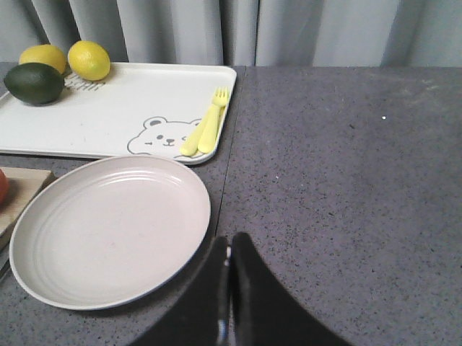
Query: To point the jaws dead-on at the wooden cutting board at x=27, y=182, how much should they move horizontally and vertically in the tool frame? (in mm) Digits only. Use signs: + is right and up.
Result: (-251, -103)
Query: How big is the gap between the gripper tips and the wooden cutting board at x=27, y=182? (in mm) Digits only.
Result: 406
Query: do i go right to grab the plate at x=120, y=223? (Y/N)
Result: N.
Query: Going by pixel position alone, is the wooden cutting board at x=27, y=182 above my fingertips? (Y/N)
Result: Y.
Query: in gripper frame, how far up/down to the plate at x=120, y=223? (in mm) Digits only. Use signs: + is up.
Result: -129
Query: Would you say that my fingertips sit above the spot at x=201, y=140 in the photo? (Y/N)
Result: N.
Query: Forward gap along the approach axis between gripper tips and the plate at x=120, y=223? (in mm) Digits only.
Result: 250
